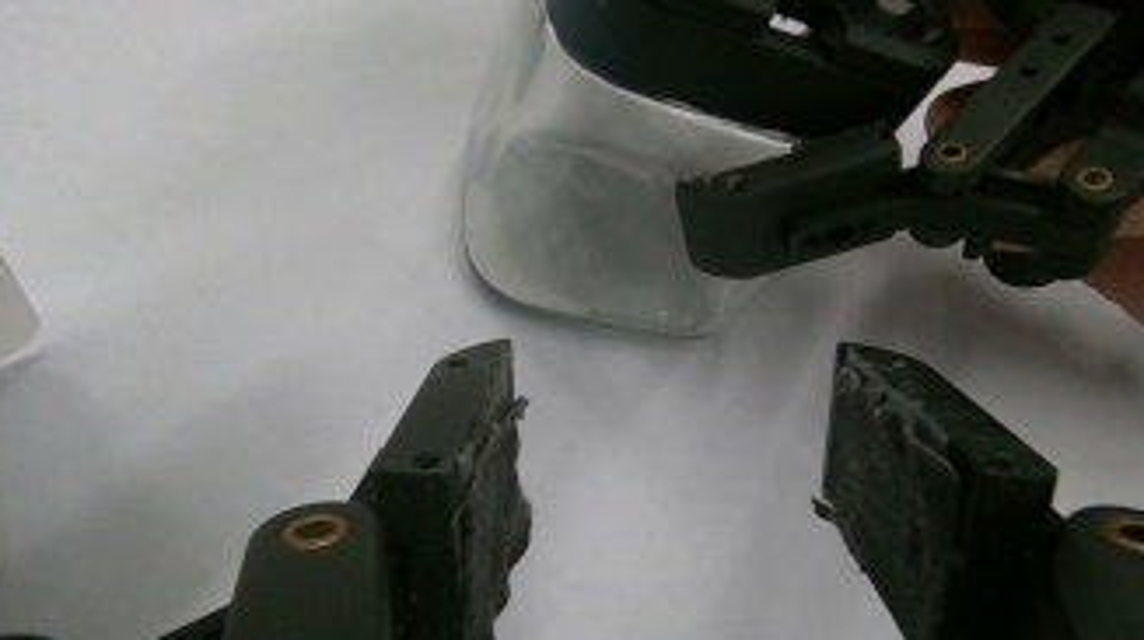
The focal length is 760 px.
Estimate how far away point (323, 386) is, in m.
0.154
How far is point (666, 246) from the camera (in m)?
0.173
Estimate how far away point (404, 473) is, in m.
0.072
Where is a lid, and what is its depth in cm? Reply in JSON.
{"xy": [806, 54], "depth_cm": 13.1}
